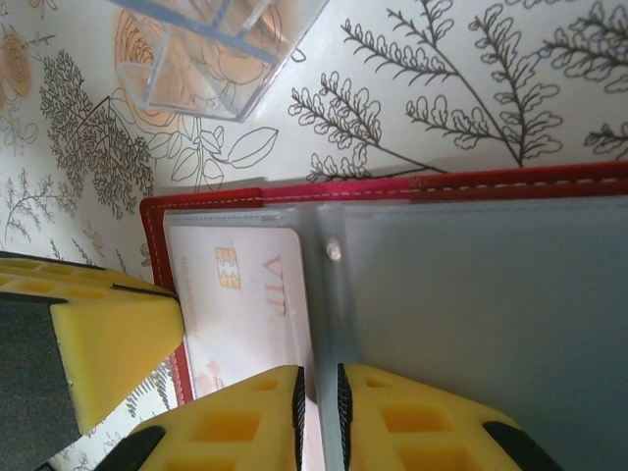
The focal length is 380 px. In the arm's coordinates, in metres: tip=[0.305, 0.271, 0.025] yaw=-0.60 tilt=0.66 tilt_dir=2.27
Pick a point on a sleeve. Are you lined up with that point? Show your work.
Sleeve: pixel (245, 295)
Going straight down, the gripper lands at: (325, 378)
Error right in the image ≈ -0.025 m
Error up in the image ≈ 0.016 m
Image right, in the arm's axes = (cos(yaw), sin(yaw)) = (cos(-0.60), sin(-0.60)) = (0.825, -0.565)
Image up, in the arm's axes = (-sin(yaw), cos(yaw)) = (0.565, 0.825)
Move = error right · image right + error up · image up = -0.025 · (0.825, -0.565) + 0.016 · (0.565, 0.825) = (-0.012, 0.027) m
New position = tip + move = (0.305, 0.271) + (-0.012, 0.027) = (0.293, 0.298) m
Length of the move = √((-0.012)² + 0.027²) = 0.030 m
Lined up (within 0.02 m)? 0.030 ≥ 0.02, so no
